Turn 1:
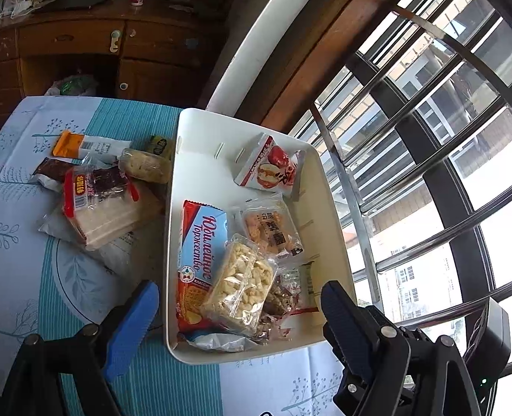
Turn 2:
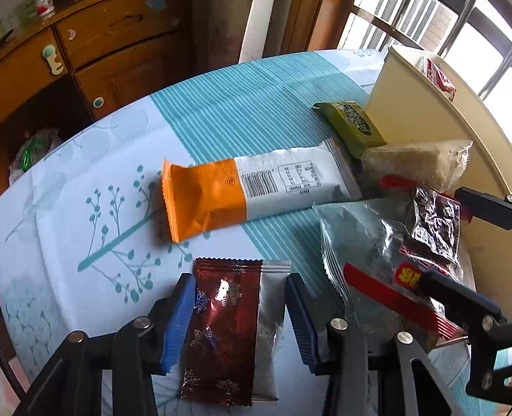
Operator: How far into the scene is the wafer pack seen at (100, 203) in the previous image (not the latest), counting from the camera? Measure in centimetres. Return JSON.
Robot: {"value_cm": 21.2}
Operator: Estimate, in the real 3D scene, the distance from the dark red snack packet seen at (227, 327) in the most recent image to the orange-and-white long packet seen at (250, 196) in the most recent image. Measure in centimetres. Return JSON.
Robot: {"value_cm": 7.2}
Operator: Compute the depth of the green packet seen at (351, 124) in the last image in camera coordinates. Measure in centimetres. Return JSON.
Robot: {"value_cm": 18.0}
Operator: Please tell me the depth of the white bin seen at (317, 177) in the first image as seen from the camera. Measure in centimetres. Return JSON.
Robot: {"value_cm": 38.1}
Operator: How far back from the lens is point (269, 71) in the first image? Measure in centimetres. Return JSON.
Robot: {"value_cm": 58.6}
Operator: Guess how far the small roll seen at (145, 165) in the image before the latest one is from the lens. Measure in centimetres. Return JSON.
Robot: {"value_cm": 24.7}
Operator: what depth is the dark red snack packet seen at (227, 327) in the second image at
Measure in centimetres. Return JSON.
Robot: {"value_cm": 10.5}
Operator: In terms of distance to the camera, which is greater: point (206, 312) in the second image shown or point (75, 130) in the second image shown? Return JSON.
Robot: {"value": "point (75, 130) in the second image shown"}
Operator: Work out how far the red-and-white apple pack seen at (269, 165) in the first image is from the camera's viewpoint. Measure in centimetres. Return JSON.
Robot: {"value_cm": 36.0}
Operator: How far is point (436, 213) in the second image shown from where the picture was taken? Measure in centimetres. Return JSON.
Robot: {"value_cm": 10.6}
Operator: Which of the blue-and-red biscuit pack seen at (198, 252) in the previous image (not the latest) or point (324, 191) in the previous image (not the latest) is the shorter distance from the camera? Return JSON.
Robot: {"value": "blue-and-red biscuit pack seen at (198, 252) in the previous image (not the latest)"}
